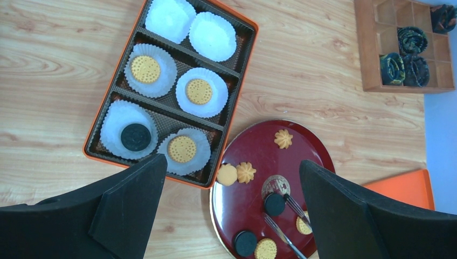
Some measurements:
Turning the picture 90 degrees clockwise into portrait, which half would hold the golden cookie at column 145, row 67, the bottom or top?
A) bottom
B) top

B

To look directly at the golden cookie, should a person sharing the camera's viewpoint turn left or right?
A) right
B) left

B

